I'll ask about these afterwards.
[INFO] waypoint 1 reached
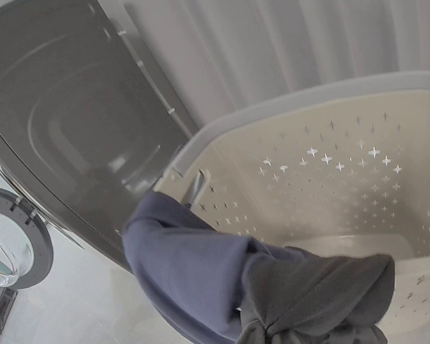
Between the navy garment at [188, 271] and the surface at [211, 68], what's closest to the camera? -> the navy garment at [188, 271]
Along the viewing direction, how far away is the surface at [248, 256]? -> 12.7 cm
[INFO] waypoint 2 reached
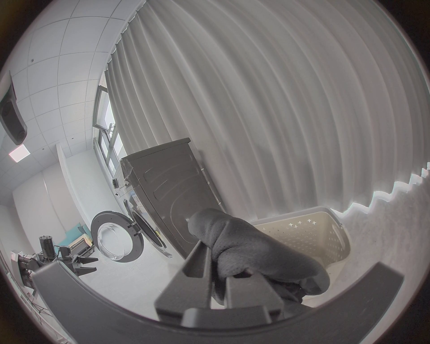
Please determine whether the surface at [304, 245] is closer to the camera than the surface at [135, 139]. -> yes
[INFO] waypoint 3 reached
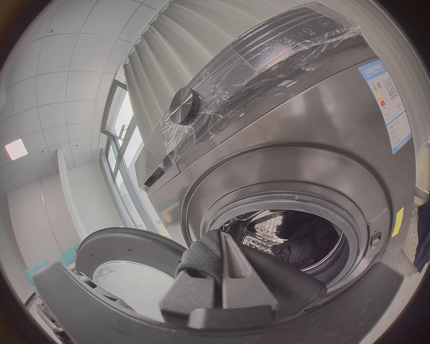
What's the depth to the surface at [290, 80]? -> 9.2 cm
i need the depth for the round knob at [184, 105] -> 15.2 cm
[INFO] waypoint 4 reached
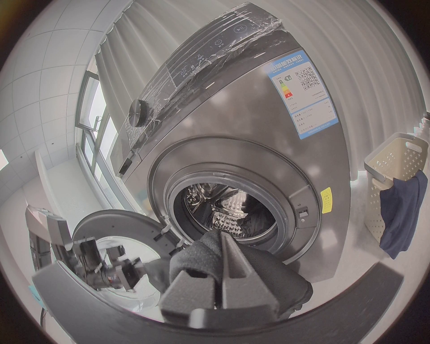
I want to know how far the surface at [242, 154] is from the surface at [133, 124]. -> 22.9 cm
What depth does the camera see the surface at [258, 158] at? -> 17.5 cm
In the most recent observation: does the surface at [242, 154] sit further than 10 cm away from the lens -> yes
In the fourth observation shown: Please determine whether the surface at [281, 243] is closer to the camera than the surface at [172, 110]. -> no
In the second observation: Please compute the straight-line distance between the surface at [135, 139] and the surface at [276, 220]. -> 149.4 cm
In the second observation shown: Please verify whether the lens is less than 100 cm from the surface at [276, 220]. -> yes
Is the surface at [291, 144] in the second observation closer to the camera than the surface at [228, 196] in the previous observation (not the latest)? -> no
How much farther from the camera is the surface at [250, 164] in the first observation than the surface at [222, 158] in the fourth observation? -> 16.9 cm
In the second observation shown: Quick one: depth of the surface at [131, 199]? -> 44.7 cm
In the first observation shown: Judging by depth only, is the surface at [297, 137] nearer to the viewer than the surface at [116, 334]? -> yes
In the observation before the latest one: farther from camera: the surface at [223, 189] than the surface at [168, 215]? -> no
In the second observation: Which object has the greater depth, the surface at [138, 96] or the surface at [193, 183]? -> the surface at [138, 96]
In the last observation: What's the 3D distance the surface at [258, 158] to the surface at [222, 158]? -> 6.0 cm
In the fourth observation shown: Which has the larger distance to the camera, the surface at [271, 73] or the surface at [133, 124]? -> the surface at [133, 124]
